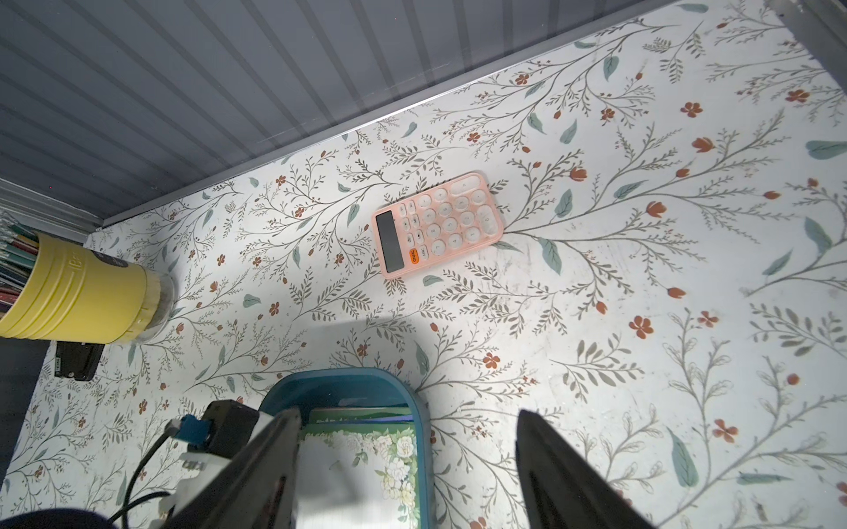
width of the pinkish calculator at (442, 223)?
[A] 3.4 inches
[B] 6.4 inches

A

